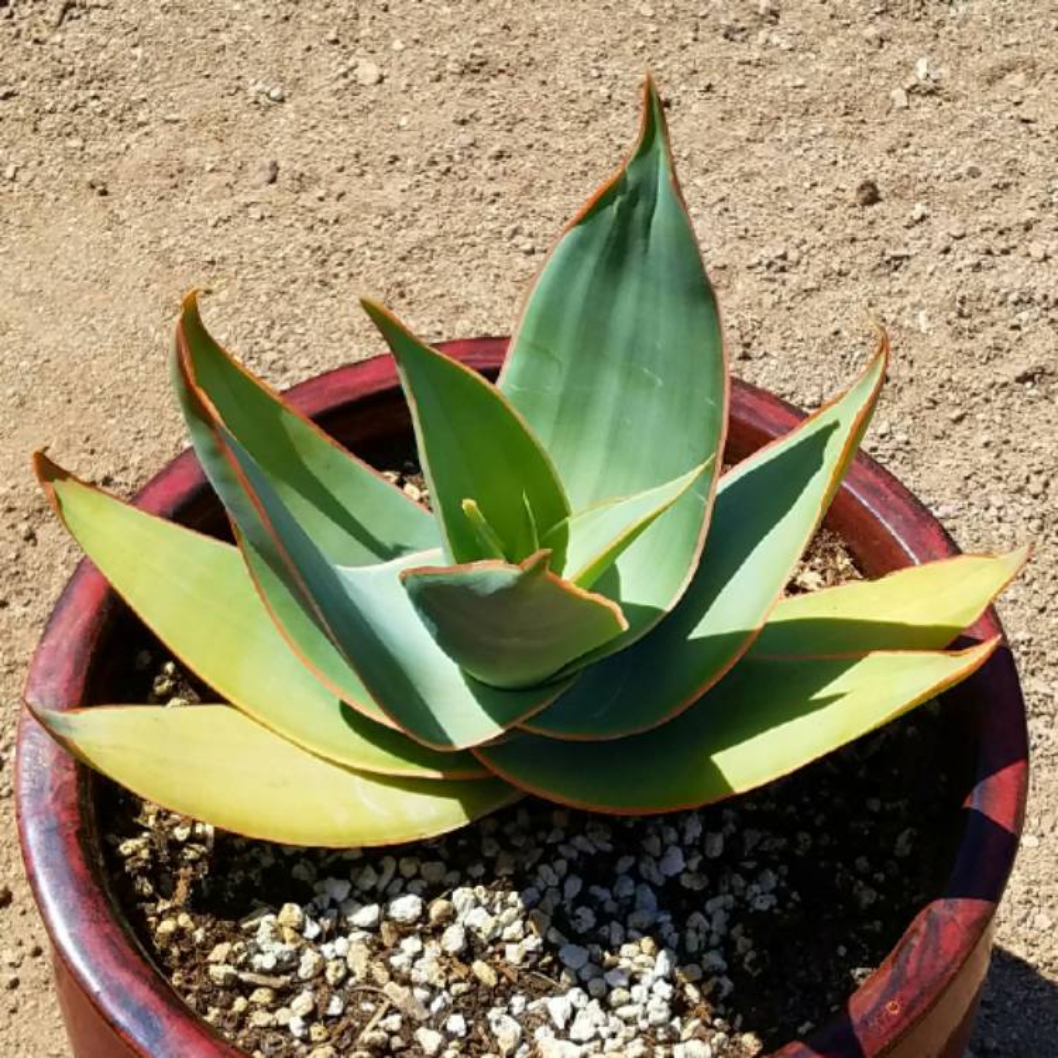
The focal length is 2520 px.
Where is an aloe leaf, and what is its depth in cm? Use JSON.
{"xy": [629, 367], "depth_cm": 88.0}
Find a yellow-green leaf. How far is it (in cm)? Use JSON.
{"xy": [734, 732], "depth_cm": 85.0}
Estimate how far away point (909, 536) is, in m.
0.962
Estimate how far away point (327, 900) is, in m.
0.920
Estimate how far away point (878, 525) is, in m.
0.971
